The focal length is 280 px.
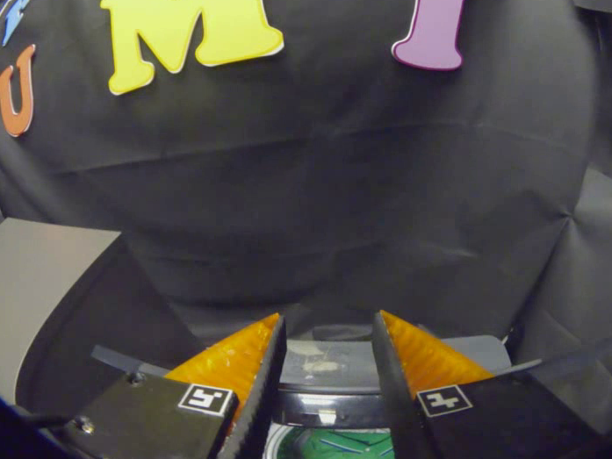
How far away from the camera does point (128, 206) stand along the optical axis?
24.56 inches

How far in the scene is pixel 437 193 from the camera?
58.8cm

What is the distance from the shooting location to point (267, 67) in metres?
0.39

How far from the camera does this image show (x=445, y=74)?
0.39 meters

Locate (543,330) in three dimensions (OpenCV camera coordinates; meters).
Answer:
(0.528, 0.287, 0.432)

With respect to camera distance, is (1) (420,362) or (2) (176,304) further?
(2) (176,304)

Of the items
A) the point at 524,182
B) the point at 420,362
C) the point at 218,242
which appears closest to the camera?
the point at 420,362

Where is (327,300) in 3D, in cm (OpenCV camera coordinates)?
(6.9, 28.5, 95.8)

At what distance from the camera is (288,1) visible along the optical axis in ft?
0.97

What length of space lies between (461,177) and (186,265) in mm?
784

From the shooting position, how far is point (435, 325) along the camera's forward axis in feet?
2.68

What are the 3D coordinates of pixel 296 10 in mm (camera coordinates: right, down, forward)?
(-29, -386, 309)

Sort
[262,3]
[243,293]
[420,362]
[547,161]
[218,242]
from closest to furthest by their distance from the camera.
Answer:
[420,362] → [262,3] → [547,161] → [218,242] → [243,293]

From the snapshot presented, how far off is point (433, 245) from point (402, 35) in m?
0.58

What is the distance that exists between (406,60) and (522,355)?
812 millimetres

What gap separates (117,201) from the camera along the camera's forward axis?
61.2 cm

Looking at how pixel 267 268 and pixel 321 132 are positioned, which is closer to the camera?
pixel 321 132

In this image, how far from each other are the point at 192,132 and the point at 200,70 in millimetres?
138

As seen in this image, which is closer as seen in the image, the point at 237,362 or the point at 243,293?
the point at 237,362

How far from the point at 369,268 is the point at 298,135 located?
1.638 feet

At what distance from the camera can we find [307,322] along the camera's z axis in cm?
109.2

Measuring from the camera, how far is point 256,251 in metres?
0.74

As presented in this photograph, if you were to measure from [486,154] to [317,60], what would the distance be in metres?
0.39
